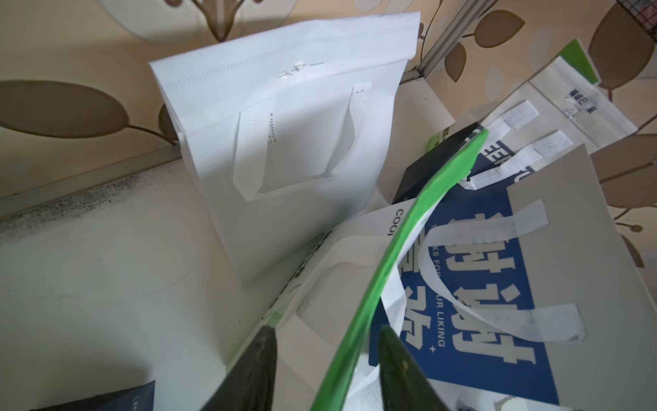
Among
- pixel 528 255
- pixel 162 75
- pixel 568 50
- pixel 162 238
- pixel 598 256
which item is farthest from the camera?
pixel 568 50

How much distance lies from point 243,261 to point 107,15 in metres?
0.234

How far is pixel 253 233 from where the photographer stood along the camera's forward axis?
0.774ft

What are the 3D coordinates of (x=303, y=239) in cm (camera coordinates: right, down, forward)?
(-3.4, 4.4, 32.5)

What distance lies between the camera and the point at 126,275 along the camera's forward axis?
264 mm

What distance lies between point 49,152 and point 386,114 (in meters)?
0.377

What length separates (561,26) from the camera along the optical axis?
1.580 feet

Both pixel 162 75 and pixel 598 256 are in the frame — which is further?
pixel 598 256

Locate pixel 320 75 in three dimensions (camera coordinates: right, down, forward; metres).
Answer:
(-0.007, -0.103, 0.200)

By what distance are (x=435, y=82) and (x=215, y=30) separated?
0.648 m

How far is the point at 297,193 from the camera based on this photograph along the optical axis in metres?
0.248

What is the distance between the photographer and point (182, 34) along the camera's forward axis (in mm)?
241

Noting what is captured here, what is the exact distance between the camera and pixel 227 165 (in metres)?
0.175

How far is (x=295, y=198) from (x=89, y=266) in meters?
0.239

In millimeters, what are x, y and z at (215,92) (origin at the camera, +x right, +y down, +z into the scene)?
(-67, -62, 138)

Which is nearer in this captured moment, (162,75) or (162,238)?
(162,75)

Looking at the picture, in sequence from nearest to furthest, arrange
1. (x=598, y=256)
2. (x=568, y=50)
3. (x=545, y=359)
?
(x=598, y=256) < (x=545, y=359) < (x=568, y=50)

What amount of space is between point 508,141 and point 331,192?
0.248m

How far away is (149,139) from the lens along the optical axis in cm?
31.9

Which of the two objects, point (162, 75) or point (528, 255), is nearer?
point (162, 75)

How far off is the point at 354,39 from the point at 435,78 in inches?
24.54

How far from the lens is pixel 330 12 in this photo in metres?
0.335

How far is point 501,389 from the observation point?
0.209 meters
